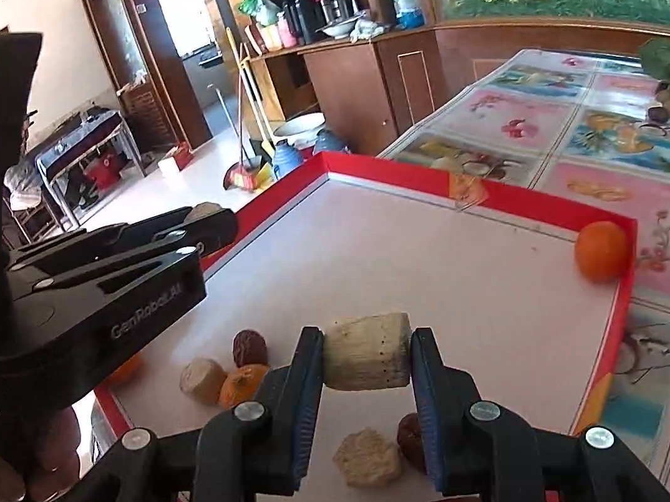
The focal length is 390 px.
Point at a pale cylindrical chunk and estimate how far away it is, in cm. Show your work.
Position in the image: (365, 352)
Endpoints: (365, 317), (368, 389)
Apparent size = sqrt((368 - 365)**2 + (389 - 317)**2) = 72 px
Physical size ~ 2.3 cm
Distance = focal length * physical size / apparent size = 390 * 2.3 / 72 = 12.5 cm
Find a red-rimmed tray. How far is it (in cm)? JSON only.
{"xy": [348, 237], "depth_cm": 27.3}
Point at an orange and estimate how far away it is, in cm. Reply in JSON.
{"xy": [601, 246], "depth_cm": 18.3}
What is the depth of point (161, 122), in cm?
336.3
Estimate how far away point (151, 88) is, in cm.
313.9
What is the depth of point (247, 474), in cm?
6.5
